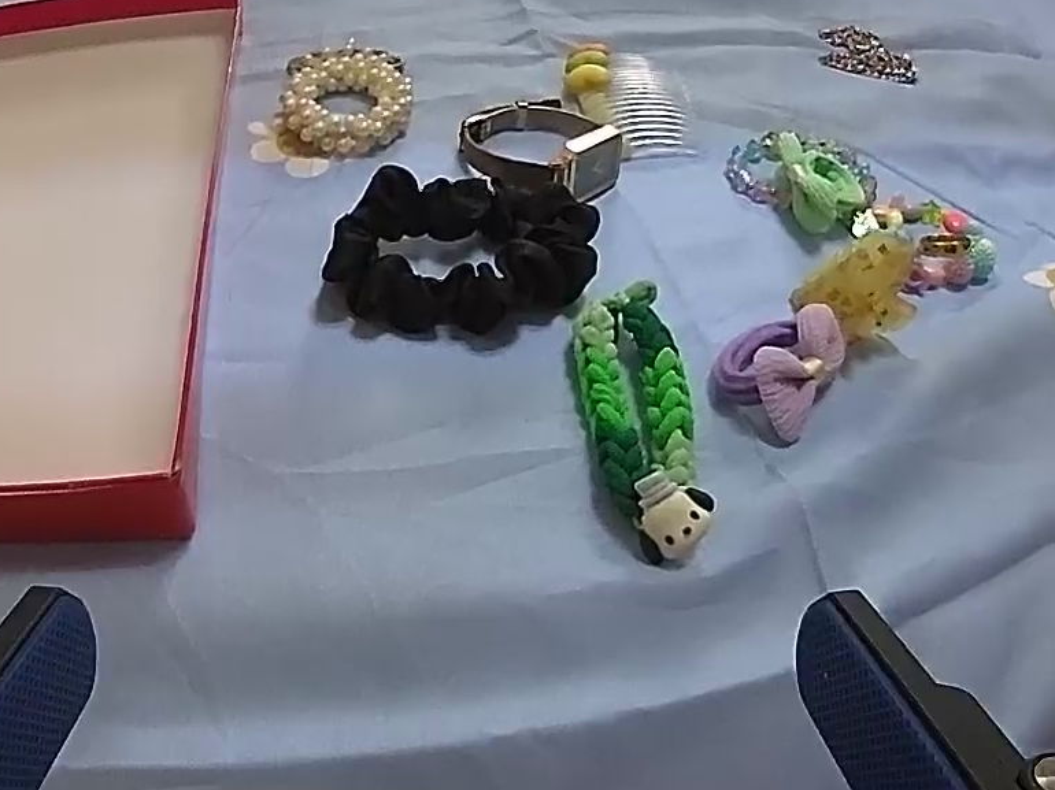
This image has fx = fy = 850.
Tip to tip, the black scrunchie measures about 85 mm.
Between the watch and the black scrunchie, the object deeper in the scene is the watch.
